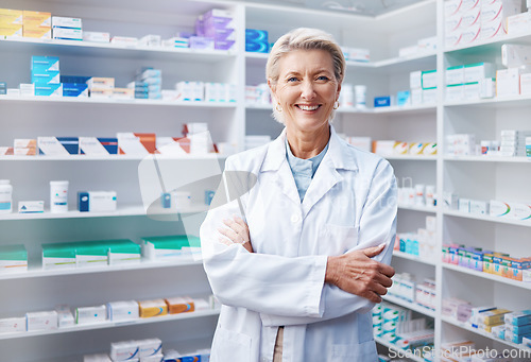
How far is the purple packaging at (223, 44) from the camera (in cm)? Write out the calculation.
Edges: (214, 45), (234, 45)
True span ≈ 13.7 cm
Span in the image = 234 - 214 = 20 px
Focal length ≈ 520 px
Depth = focal length × true span / span in the image = 520 × 13.7 / 20 = 356.2 cm
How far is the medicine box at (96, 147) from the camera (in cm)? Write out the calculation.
Edges: (78, 146), (117, 146)
True span ≈ 24.7 cm
Span in the image = 117 - 78 = 39 px
Depth = focal length × true span / span in the image = 520 × 24.7 / 39 = 329.3 cm
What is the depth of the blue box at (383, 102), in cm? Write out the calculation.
Edges: (373, 102), (390, 101)
True span ≈ 13.6 cm
Span in the image = √((390 - 373)² + (102 - 101)²) = 17 px
Depth = focal length × true span / span in the image = 520 × 13.6 / 17 = 416.0 cm
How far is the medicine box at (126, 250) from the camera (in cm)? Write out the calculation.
Edges: (108, 252), (141, 252)
True span ≈ 21.6 cm
Span in the image = 141 - 108 = 33 px
Depth = focal length × true span / span in the image = 520 × 21.6 / 33 = 340.4 cm
